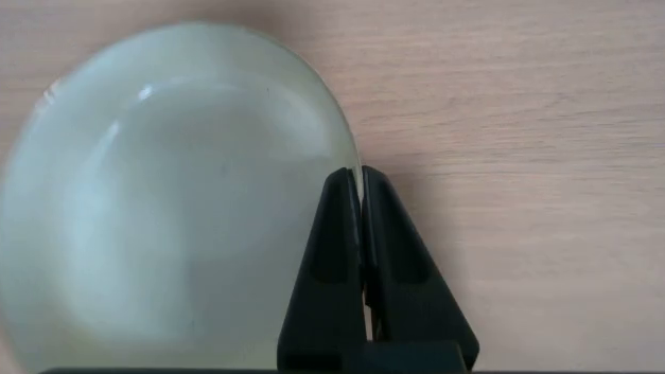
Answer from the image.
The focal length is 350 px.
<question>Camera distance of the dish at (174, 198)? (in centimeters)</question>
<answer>Around 15.7 cm.</answer>
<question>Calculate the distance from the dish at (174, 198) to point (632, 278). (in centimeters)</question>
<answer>They're about 18.9 cm apart.</answer>
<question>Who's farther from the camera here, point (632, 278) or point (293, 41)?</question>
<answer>Point (293, 41), it's more distant.</answer>
